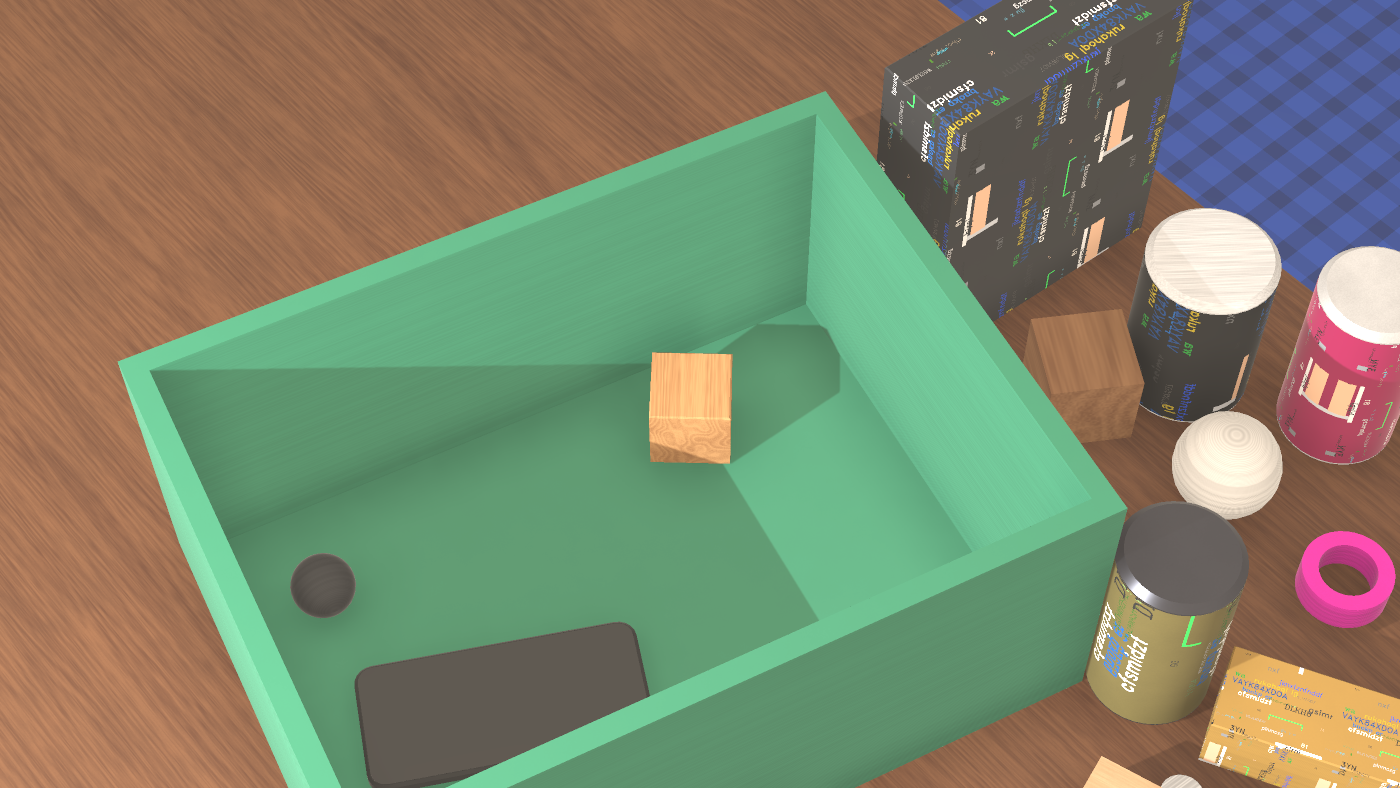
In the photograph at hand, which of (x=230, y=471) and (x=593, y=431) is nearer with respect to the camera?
(x=230, y=471)

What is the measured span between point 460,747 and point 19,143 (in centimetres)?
52.2

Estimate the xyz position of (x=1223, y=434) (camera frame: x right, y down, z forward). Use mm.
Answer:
(283, 22, 1296)

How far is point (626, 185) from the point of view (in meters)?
1.25

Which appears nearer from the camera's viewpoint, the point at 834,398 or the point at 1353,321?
the point at 1353,321

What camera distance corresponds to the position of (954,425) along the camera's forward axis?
1.27 metres

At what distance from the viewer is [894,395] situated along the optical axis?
4.389 feet

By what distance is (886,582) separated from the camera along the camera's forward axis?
130.7 cm

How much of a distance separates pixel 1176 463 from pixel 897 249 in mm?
205

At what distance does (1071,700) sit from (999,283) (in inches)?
10.05

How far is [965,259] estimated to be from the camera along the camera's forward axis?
1336 mm

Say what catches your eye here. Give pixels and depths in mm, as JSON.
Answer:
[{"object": "ball", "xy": [1227, 464], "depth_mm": 1290}, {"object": "phone", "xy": [491, 702], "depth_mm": 1256}]

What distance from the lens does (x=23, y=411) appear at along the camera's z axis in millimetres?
1379

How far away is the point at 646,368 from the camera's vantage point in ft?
4.56

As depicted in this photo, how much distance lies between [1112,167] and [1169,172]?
48.88 inches

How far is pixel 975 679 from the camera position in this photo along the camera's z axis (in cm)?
120.6

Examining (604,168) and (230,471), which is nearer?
(230,471)

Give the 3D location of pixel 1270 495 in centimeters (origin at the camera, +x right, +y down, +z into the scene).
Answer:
(31.1, 5.5, 130.5)
